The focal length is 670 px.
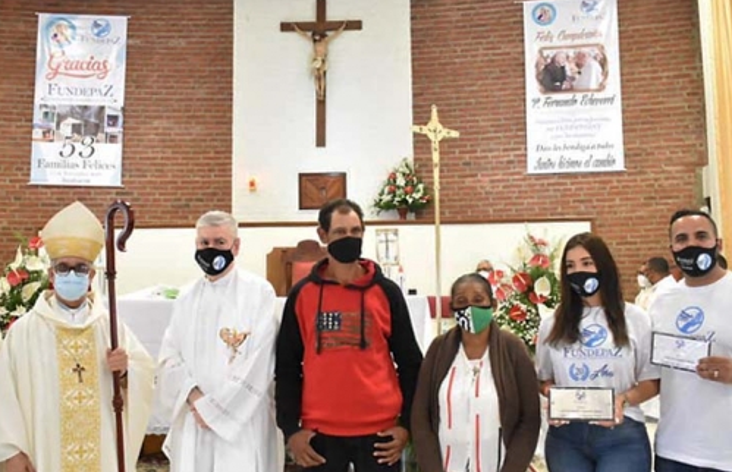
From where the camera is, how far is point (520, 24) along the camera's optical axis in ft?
27.1

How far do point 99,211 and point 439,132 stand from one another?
5.13m

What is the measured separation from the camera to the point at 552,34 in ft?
26.7

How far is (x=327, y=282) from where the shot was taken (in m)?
2.54

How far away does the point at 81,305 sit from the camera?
265 cm

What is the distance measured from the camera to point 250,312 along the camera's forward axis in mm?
2687

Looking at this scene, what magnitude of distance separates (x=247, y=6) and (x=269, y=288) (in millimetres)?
6590

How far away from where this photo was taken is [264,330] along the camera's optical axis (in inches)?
104

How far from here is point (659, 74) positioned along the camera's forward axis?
7.95 metres

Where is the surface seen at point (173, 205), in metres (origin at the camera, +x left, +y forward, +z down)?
(2.42, 8.32, -0.38)

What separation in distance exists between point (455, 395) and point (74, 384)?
149 centimetres

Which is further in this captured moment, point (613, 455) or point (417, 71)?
point (417, 71)

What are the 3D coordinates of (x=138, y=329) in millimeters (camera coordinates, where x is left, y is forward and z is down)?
(1400, 4062, 573)

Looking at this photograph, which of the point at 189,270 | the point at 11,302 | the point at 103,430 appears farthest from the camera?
the point at 189,270

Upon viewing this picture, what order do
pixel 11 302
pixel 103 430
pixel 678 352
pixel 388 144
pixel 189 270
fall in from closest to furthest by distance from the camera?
1. pixel 678 352
2. pixel 103 430
3. pixel 11 302
4. pixel 189 270
5. pixel 388 144

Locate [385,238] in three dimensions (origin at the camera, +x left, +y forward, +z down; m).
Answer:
(-0.12, 4.37, 0.01)

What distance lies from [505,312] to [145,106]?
5899 mm

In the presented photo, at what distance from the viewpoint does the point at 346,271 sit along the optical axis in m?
2.53

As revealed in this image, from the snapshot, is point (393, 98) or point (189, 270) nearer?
point (189, 270)

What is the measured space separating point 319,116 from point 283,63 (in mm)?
830

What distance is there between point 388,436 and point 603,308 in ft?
2.91

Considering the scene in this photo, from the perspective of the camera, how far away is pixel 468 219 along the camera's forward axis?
7.50 meters

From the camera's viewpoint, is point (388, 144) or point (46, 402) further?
point (388, 144)
